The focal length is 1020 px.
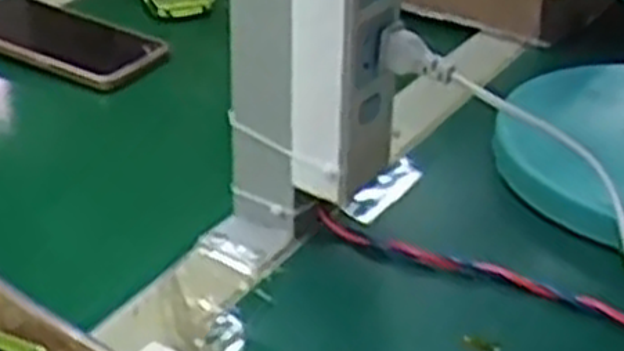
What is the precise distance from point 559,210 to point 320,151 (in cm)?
14.8

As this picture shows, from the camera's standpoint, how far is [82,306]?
85.1 cm

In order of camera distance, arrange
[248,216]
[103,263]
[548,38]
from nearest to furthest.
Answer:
[248,216] → [548,38] → [103,263]

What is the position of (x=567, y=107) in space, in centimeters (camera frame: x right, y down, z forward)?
(16.1, -4.3, 64.2)

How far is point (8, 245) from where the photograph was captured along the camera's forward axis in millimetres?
829

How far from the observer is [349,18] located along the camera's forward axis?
0.451m

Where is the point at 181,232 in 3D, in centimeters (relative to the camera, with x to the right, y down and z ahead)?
(-10.9, 4.8, 85.6)

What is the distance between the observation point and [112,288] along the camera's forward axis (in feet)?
2.799

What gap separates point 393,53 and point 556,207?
0.145m

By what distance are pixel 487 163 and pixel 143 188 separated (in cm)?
33.9

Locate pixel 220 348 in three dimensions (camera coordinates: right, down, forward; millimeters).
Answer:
(-42, 79, 471)

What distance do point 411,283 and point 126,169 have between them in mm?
378

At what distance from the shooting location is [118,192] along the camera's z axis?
2.775 feet

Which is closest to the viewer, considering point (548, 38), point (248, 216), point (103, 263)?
point (248, 216)

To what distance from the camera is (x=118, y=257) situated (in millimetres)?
854

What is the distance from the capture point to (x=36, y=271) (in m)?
0.838

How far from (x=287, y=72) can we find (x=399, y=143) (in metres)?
0.087

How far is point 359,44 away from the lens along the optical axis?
1.532 feet

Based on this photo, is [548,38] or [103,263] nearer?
[548,38]

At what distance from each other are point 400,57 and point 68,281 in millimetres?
465

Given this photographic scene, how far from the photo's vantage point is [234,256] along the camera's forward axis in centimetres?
53.4

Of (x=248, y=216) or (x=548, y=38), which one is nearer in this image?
(x=248, y=216)
